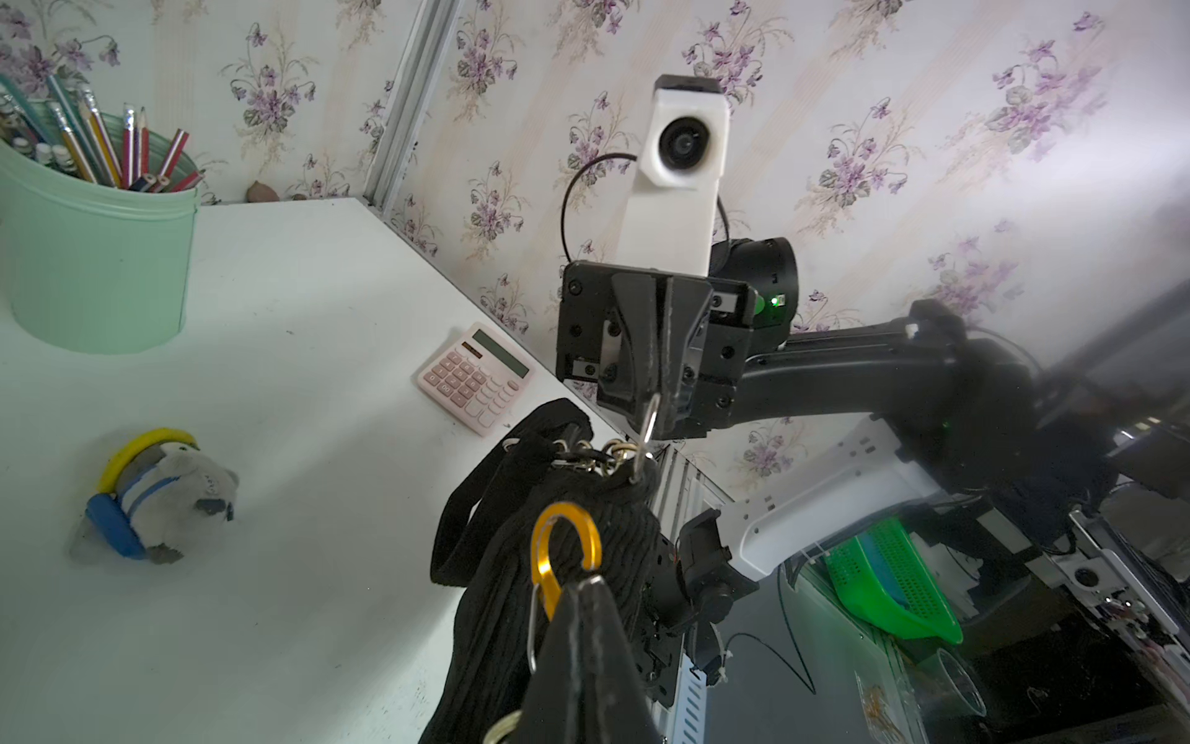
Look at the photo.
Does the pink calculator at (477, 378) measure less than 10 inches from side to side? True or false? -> true
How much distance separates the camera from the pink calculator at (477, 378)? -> Looks like 23.1 inches.
